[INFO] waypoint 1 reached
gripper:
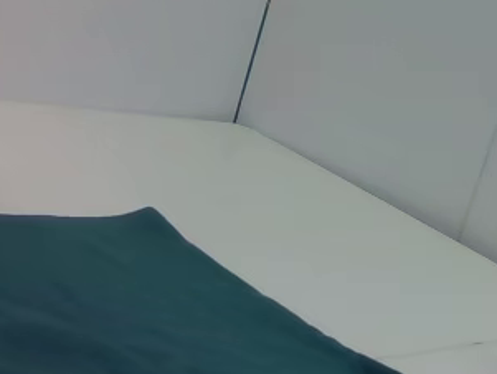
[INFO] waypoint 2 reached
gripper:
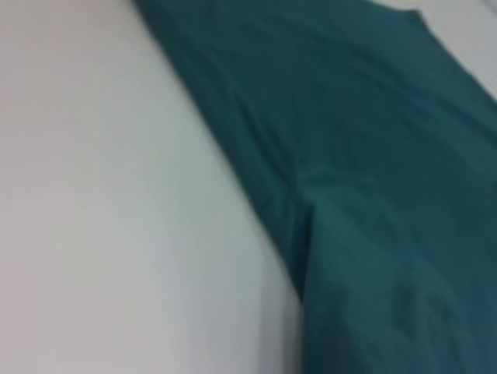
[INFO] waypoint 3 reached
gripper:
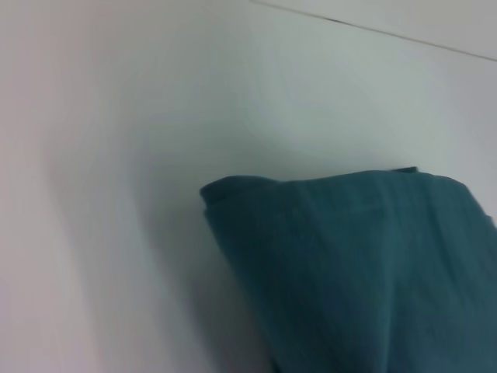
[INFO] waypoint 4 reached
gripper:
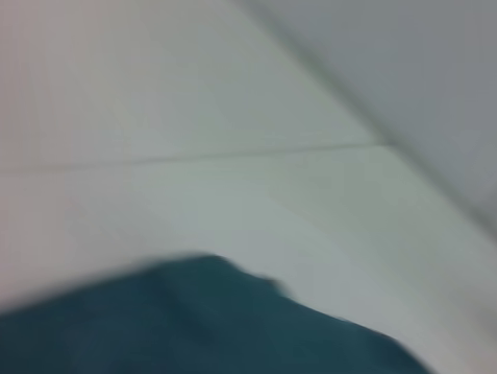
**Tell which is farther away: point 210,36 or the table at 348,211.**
point 210,36

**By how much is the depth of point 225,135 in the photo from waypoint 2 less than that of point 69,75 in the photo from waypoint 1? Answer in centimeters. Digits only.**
79.4

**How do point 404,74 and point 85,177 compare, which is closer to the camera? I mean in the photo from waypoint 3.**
point 85,177

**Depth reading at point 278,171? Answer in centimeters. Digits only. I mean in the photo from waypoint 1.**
116.3

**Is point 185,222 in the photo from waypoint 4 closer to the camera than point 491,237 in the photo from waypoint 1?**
Yes.

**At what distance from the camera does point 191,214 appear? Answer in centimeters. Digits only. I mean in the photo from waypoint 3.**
23.9

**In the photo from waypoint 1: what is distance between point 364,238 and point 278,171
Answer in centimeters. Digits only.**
19.4

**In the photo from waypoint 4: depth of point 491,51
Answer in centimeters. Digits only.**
81.7

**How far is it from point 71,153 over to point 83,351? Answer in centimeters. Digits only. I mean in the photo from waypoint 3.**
8.6

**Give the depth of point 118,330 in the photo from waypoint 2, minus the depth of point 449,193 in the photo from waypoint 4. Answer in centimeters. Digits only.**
-65.2

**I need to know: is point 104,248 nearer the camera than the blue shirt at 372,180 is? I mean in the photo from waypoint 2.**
Yes.

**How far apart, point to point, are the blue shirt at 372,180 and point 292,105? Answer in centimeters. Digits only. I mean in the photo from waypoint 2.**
9.8

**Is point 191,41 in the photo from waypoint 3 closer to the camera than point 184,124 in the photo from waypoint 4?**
Yes.

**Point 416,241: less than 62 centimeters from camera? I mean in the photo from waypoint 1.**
No.

